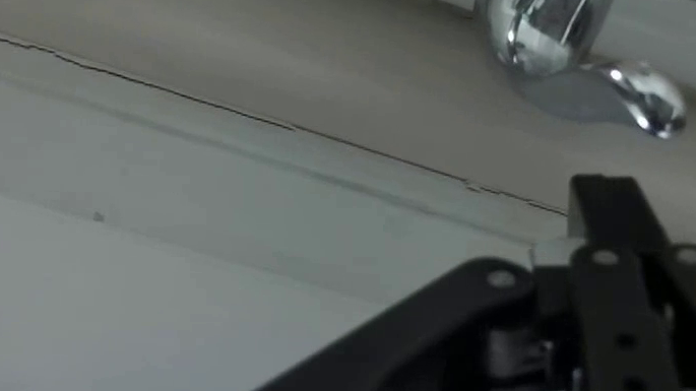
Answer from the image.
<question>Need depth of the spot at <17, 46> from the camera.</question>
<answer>340 mm</answer>
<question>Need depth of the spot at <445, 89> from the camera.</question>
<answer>350 mm</answer>
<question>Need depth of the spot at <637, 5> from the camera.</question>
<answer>329 mm</answer>
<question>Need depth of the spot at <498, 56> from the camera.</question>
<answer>203 mm</answer>
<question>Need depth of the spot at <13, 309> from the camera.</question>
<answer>262 mm</answer>
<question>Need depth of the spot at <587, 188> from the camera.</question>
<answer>155 mm</answer>
